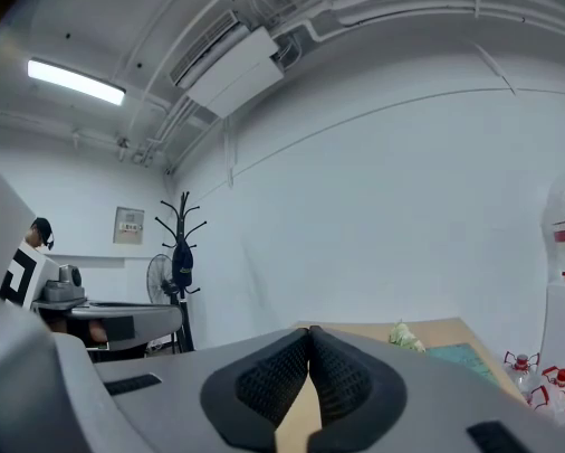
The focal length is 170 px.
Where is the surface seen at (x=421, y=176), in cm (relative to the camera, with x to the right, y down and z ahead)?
(89.0, -35.4, 89.1)

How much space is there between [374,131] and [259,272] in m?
1.514

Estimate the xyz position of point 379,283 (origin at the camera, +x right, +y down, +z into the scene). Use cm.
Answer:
(60.5, 35.5, 93.2)

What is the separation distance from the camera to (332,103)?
4.607 feet

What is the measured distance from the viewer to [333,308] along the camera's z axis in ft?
3.517

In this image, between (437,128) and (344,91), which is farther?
(344,91)

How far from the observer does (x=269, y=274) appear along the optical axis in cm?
144.0

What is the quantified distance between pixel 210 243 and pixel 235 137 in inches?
55.92

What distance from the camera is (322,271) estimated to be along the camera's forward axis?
117.2 centimetres

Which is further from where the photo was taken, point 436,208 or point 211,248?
point 211,248

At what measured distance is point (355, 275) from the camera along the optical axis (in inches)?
40.50

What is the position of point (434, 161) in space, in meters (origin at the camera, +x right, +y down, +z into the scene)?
(0.985, -0.463, 0.848)

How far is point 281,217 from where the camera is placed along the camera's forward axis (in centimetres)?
146.8

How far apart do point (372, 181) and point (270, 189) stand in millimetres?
898

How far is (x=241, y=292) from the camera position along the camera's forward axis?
5.264 ft

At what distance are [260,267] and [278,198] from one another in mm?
638

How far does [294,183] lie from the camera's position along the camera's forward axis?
145.9 cm

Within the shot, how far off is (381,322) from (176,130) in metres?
3.457

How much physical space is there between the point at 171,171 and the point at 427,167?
4.001 metres

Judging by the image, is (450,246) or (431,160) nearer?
(450,246)

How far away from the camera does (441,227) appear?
30.43 inches

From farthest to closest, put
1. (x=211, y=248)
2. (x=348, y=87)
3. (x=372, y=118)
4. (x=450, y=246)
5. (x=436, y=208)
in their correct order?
(x=211, y=248) → (x=348, y=87) → (x=372, y=118) → (x=436, y=208) → (x=450, y=246)

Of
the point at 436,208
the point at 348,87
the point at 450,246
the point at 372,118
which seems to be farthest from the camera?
the point at 348,87
